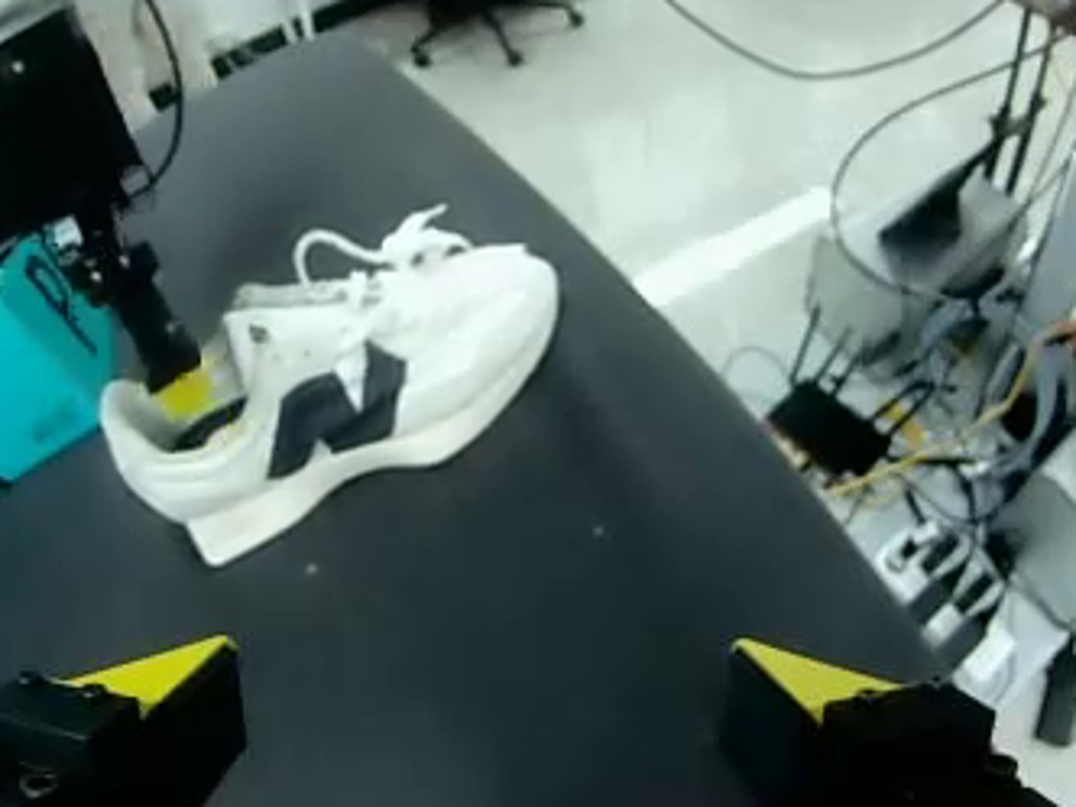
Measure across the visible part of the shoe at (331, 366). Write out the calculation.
Real span: about 13.0 cm
Endpoints: (272, 289), (409, 466)
Span in pixels = sqrt((409 - 272)^2 + (466 - 289)^2) = 224 px
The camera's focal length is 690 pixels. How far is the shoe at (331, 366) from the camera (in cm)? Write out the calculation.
Depth = focal length * real span / span in pixels = 690 * 13.0 / 224 = 40.0 cm
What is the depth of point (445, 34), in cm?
262.9
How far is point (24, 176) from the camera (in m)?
0.212
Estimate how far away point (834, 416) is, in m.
1.049
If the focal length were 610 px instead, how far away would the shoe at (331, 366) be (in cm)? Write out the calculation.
Depth = focal length * real span / span in pixels = 610 * 13.0 / 224 = 35.4 cm
